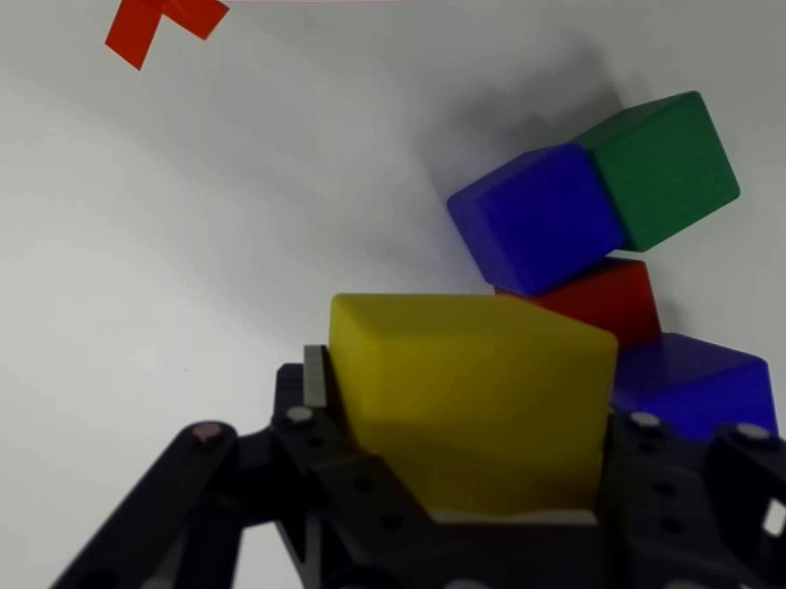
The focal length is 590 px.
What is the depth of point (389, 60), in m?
0.276
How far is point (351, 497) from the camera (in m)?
0.092
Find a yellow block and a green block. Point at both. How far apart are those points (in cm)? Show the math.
Yellow block: pixel (474, 375), depth ≈ 11.5 cm
Green block: pixel (653, 147), depth ≈ 24.1 cm
Difference across the image ≈ 13.5 cm
Depth difference = 24.1 − 11.5 = 12.6 cm
Total distance = √(difference across the image² + depth difference²) = √(13.5² + 12.6²) = 18.5 cm
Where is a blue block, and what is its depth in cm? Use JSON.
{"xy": [535, 219], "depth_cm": 24.2}
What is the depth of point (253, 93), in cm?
27.4
